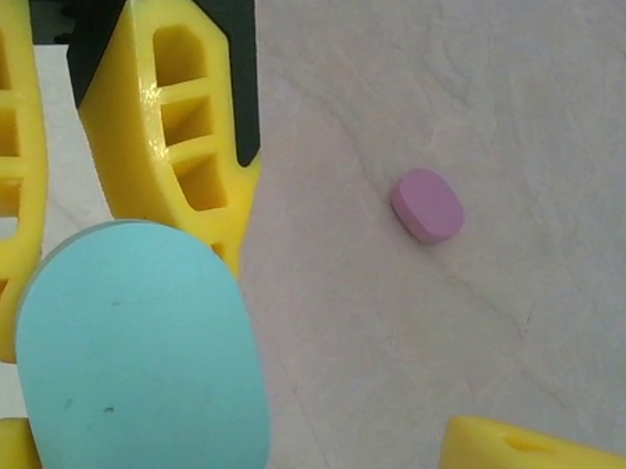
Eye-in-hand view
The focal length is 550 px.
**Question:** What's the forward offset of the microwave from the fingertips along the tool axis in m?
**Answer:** can't see any microwave

